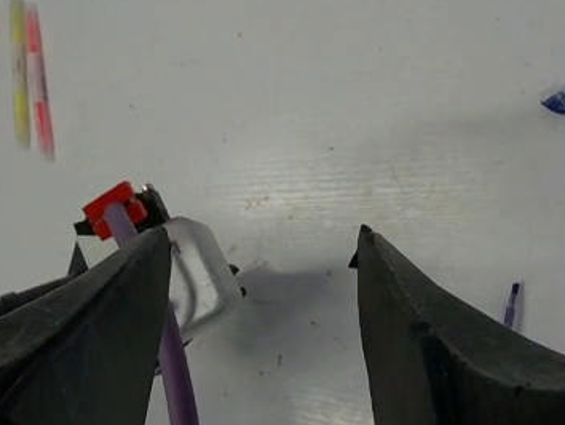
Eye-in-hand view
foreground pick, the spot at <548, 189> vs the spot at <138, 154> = the spot at <548, 189>
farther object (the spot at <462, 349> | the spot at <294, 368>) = the spot at <294, 368>
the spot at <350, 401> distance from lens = 37.6 centimeters
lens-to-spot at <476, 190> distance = 34.9 centimeters
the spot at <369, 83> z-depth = 38.7 centimeters
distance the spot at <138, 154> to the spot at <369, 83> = 19.1 centimeters
